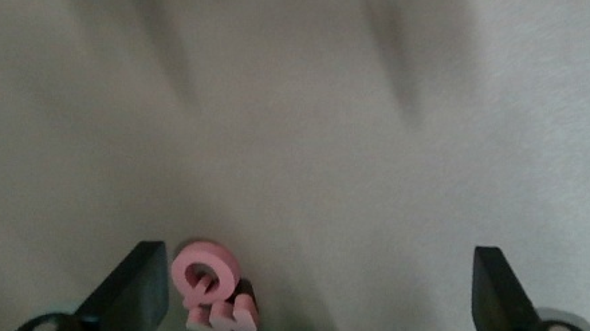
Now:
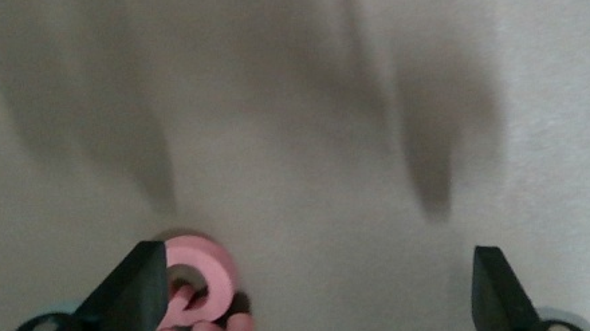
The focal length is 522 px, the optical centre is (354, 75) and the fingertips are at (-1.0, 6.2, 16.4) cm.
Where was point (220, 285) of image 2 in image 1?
[226, 276]
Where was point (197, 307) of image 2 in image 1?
[213, 291]
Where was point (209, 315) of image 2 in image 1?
[223, 296]
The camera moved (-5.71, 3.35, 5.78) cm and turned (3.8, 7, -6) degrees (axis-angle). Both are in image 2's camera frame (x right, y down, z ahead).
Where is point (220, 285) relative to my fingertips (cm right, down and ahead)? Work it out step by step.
Same point in image 1: (226, 276)
Lens distortion: small
With the camera's turn undone = (226, 276) rotated by (-3.8, -7, 6) degrees = (127, 307)
Parallax in x = 127 - 220 = -93 px
Pixels from centre = 127 - 354 = -227 px
Depth = (focal length * move right - pixels from centre * move ahead) / parallax = (522 * (-5.71) - (-227) * 5.78) / (-93) = (-2980.62 - (-1312.06)) / (-93) = -1668.56 / (-93) = 17.9 cm
Right of the camera = (x - centre x) * depth / focal length = (220 - 354) * 17.9 / 522 = -4.6 cm
Down from the camera = (y - centre y) * depth / focal length = (285 - 75) * 17.9 / 522 = 7.2 cm
Offset = (right, down, depth) - fingertips = (-4.6, 7.2, 17.9) - (-1.0, 6.2, 16.4) = (-3.6, 1.0, 1.5) cm
Would closing now pinch that exact spot? maybe
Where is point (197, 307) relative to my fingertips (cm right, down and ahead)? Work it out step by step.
Same point in image 1: (213, 291)
Lens distortion: small
With the camera's turn undone = (213, 291) rotated by (-3.8, -7, 6) degrees = (111, 323)
Parallax in x = 111 - 197 = -86 px
Pixels from centre = 111 - 354 = -243 px
Depth = (focal length * move right - pixels from centre * move ahead) / parallax = (522 * (-5.71) - (-243) * 5.78) / (-86) = (-2980.62 - (-1404.54)) / (-86) = -1576.08 / (-86) = 18.3 cm
Right of the camera = (x - centre x) * depth / focal length = (197 - 354) * 18.3 / 522 = -5.5 cm
Down from the camera = (y - centre y) * depth / focal length = (307 - 75) * 18.3 / 522 = 8.1 cm
Offset = (right, down, depth) - fingertips = (-5.5, 8.1, 18.3) - (-1.0, 6.2, 16.4) = (-4.5, 1.9, 1.9) cm
Would closing now pinch that exact spot? no
